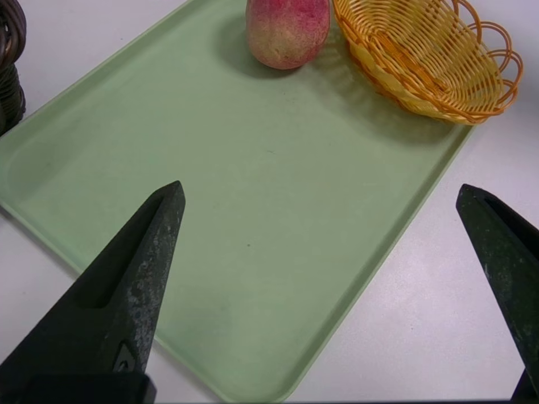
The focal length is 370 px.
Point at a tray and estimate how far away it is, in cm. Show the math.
Position in the image: (308, 165)
Endpoints: (95, 69), (368, 281)
Apparent size = √((368 - 95)² + (281 - 69)²) = 346 px
Actual size ≈ 27.3 cm
Depth = focal length · actual size / apparent size = 370 · 27.3 / 346 = 29.2 cm
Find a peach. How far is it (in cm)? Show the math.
Position in the image: (287, 23)
Endpoints: (246, 34), (326, 34)
Apparent size = 326 - 246 = 80 px
Actual size ≈ 6.4 cm
Depth = focal length · actual size / apparent size = 370 · 6.4 / 80 = 29.6 cm
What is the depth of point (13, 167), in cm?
26.3
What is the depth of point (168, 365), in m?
0.24
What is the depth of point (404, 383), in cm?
26.6
